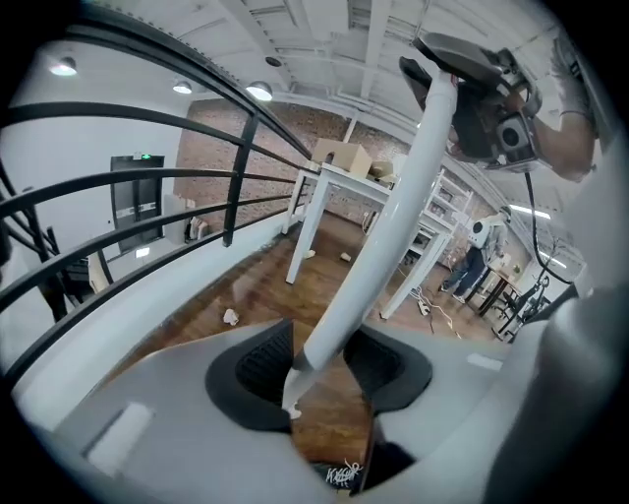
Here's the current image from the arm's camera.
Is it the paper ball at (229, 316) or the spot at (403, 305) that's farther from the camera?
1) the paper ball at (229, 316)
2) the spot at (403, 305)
2) the spot at (403, 305)
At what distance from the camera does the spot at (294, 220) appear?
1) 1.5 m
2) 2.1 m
2) 2.1 m
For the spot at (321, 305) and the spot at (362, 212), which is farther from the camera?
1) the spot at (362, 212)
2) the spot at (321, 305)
1) the spot at (362, 212)
